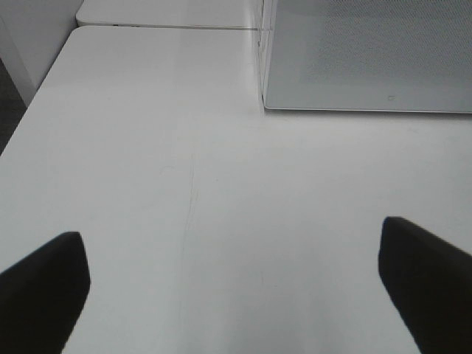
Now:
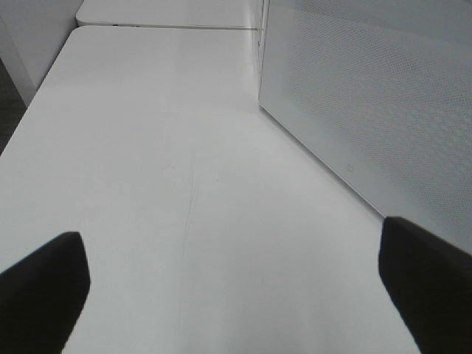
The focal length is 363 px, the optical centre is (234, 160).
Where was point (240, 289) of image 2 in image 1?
[241, 289]
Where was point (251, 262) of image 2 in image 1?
[252, 262]
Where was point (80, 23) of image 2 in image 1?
[80, 24]
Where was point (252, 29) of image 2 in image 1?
[252, 29]
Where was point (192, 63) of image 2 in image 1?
[192, 63]
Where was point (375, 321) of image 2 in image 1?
[375, 321]
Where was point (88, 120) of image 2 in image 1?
[88, 120]
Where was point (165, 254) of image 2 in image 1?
[165, 254]
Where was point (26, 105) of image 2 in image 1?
[26, 105]
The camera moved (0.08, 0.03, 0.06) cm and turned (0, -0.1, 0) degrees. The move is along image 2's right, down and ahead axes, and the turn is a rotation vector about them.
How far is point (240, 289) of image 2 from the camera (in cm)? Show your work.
Match in image 1: (241, 289)
Lens distortion: small
With the camera's turn undone = (241, 289) rotated by (0, 0.1, 0) degrees = (242, 289)
Parallax in x = 242 - 240 = 2 px, too small to triangulate
Depth by eye ~ 36.7 cm
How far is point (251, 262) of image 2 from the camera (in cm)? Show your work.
Match in image 1: (252, 262)
Lens distortion: small
With the camera's turn undone = (252, 262) rotated by (0, 0.1, 0) degrees = (253, 262)
Parallax in x = 253 - 251 = 2 px, too small to triangulate
Depth by eye ~ 38.6 cm
